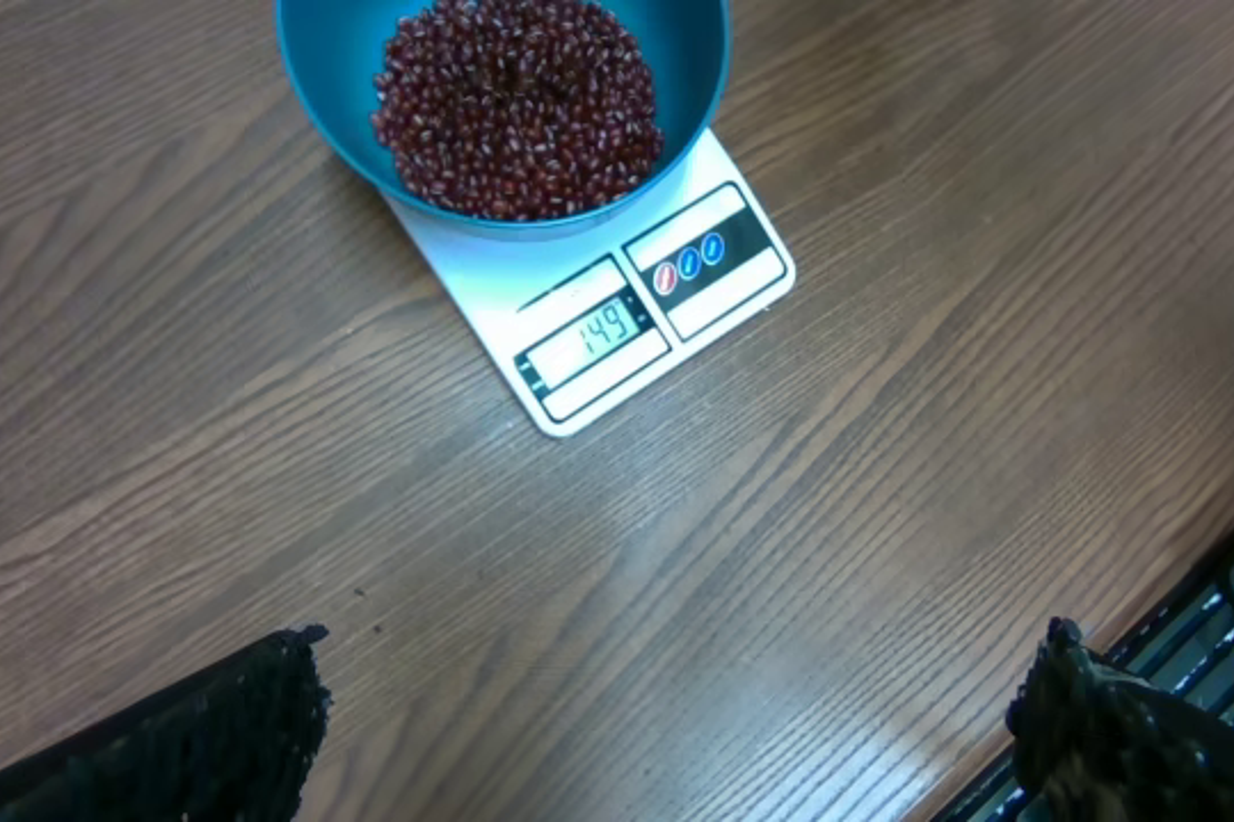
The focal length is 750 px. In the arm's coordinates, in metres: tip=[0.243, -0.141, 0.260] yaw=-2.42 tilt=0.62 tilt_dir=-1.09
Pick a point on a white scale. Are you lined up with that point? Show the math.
White scale: pixel (595, 307)
Spot straight below the gripper: (587, 560)
Offset right in the picture ≈ -0.001 m
Offset up in the picture ≈ 0.120 m
Picture right, in the arm's axes = (cos(yaw), sin(yaw)) = (cos(-2.42), sin(-2.42)) = (-0.751, -0.661)
Picture up, in the arm's axes = (-sin(yaw), cos(yaw)) = (0.661, -0.751)
Move = offset right × picture right + offset up × picture up = -0.001 × (-0.751, -0.661) + 0.120 × (0.661, -0.751) = (0.080, -0.089) m
Target = tip + move = (0.243, -0.141) + (0.080, -0.089) = (0.323, -0.230) m
Distance to move = √(0.080² + (-0.089)²) = 0.120 m
Lined up (within 0.02 m)? 0.120 ≥ 0.02, so no
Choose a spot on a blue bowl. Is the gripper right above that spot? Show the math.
Blue bowl: pixel (334, 33)
Spot straight below the gripper: (587, 560)
Offset right in the picture ≈ -0.111 m
Offset up in the picture ≈ 0.213 m
Picture right, in the arm's axes = (cos(yaw), sin(yaw)) = (cos(-2.42), sin(-2.42)) = (-0.751, -0.661)
Picture up, in the arm's axes = (-sin(yaw), cos(yaw)) = (0.661, -0.751)
Move = offset right × picture right + offset up × picture up = -0.111 × (-0.751, -0.661) + 0.213 × (0.661, -0.751) = (0.224, -0.087) m
Target = tip + move = (0.243, -0.141) + (0.224, -0.087) = (0.467, -0.228) m
Distance to move = √(0.224² + (-0.087)²) = 0.240 m
Lined up (within 0.02 m)? 0.240 ≥ 0.02, so no
